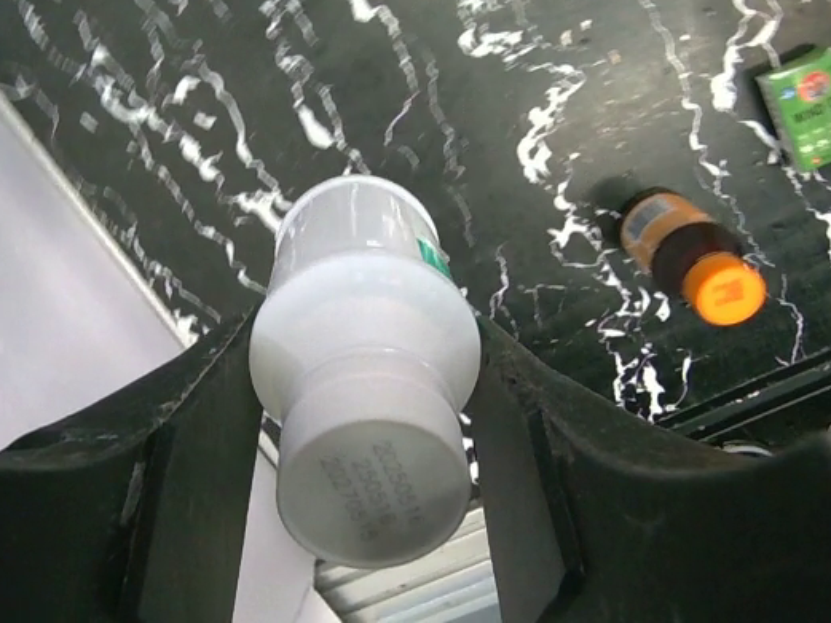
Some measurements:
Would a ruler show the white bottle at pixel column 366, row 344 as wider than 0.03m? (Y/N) Y
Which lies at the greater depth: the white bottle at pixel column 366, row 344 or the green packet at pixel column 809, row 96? The green packet
